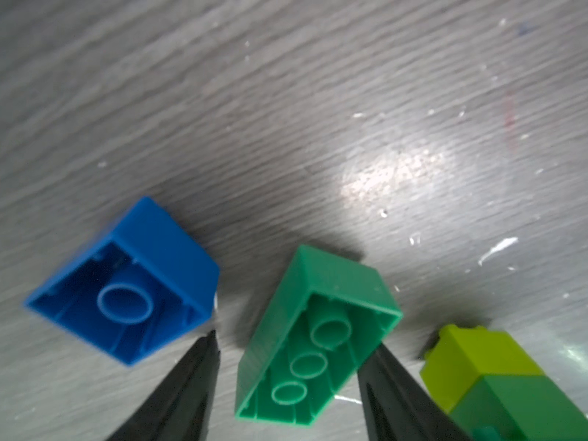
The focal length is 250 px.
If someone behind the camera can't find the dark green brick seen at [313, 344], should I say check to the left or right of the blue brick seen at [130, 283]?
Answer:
right
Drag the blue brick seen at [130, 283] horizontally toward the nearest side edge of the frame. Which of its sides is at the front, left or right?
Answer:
left
